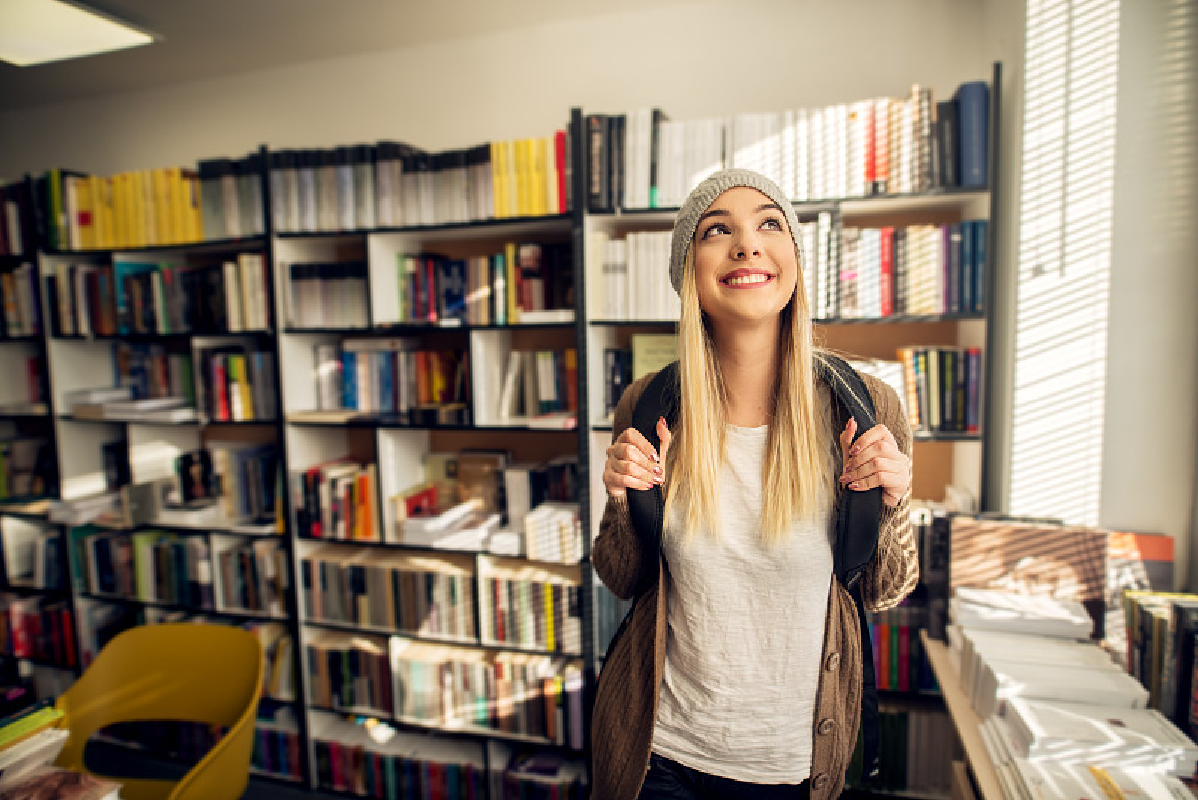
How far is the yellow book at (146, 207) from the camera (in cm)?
251.4
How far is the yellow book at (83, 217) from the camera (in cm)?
261.1
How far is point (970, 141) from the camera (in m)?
1.742
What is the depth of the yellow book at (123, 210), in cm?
254.8
